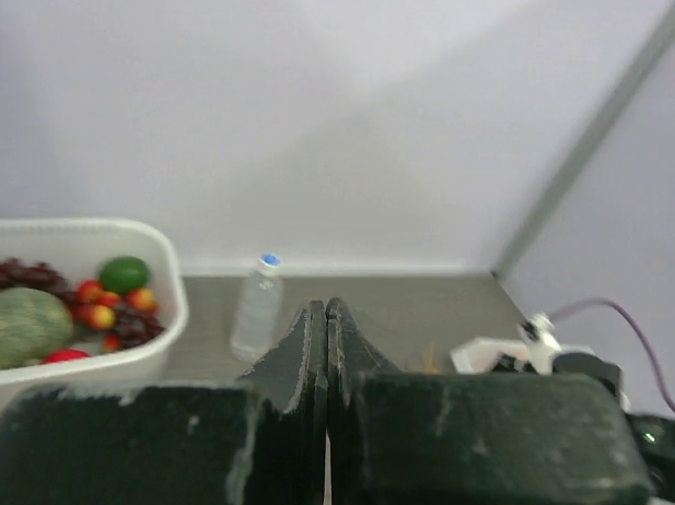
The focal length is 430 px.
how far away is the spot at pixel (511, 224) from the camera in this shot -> I'd say 43.4 inches.
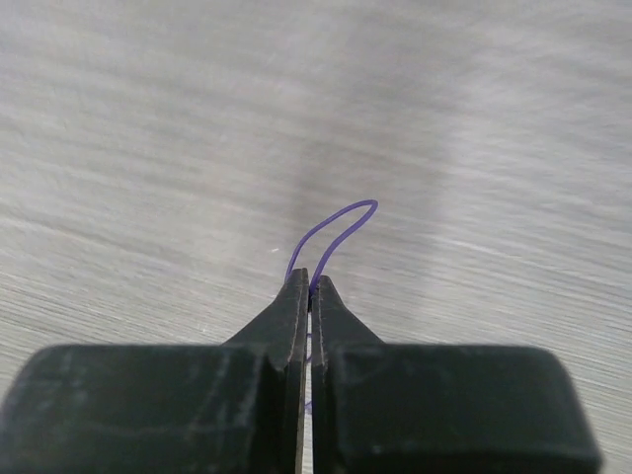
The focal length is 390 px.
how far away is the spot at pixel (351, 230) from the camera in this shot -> I'd say 7.9 inches.
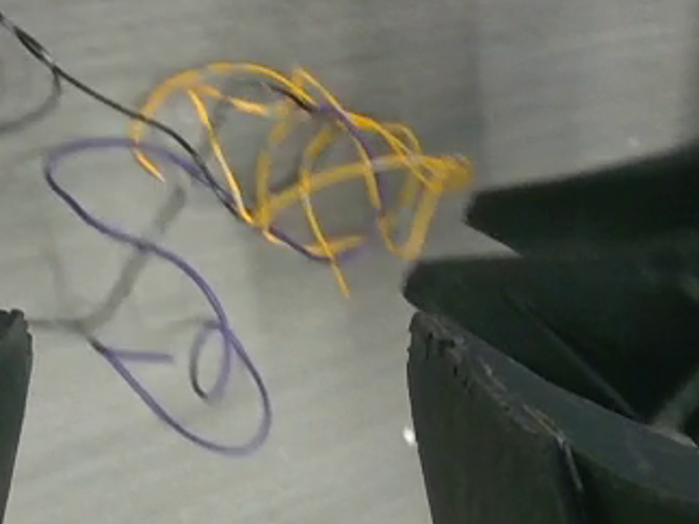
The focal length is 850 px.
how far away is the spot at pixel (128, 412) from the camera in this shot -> I'd say 10.7 inches.
